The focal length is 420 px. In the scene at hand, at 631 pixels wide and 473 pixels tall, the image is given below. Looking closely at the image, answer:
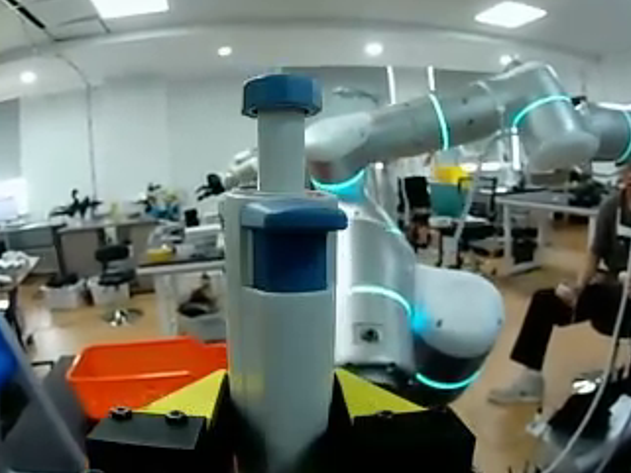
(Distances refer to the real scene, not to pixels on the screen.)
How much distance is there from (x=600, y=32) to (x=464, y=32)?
193.6 centimetres

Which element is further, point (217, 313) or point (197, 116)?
point (197, 116)

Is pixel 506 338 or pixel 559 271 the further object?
pixel 559 271

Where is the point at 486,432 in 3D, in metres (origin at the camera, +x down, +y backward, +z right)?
(0.863, -1.585, 0.765)

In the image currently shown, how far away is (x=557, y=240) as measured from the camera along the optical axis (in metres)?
5.00

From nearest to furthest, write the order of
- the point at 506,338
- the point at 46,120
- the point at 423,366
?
the point at 423,366, the point at 506,338, the point at 46,120

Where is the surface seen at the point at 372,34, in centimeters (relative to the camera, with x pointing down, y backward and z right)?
(-218.1, -413.1, 65.6)

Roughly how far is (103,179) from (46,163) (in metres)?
0.78

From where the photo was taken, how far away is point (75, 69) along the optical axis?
12.546ft

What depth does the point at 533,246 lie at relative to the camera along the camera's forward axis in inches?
157.33

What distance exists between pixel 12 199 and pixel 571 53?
7825mm

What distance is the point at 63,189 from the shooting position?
4234 mm

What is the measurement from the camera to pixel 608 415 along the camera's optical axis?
1035mm

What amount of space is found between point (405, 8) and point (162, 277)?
3.42 meters

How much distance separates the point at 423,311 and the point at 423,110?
41.0 cm

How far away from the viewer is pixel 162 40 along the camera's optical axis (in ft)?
11.70

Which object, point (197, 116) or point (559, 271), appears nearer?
point (559, 271)

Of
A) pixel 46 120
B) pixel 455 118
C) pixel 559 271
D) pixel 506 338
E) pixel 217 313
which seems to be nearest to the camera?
pixel 455 118

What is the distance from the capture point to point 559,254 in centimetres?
435.4

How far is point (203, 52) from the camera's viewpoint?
4159 millimetres

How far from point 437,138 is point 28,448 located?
2.838 feet

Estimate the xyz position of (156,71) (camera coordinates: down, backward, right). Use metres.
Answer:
(-1.969, -4.438, -1.872)

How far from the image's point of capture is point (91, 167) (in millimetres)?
4290
